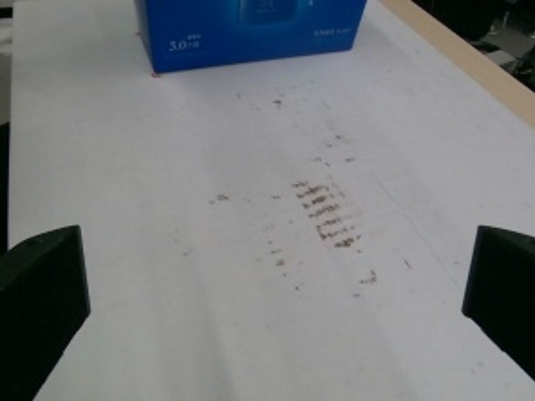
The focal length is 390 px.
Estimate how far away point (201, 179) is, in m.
0.335
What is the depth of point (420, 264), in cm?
29.2
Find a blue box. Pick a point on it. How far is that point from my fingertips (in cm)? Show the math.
Where the fingertips would meet: pixel (270, 239), depth ≈ 11.2 cm
Blue box: pixel (250, 27), depth ≈ 42.1 cm
Ahead = object depth - fingertip depth = 42.1 - 11.2 = 30.9 cm
Right of the fingertips ≈ 0.2 cm
Down from the fingertips ≈ -20.9 cm
Total distance = √(ahead² + right² + down²) = √(30.9² + 0.2² + (-20.9)²) = 37.3 cm
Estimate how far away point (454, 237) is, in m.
0.310
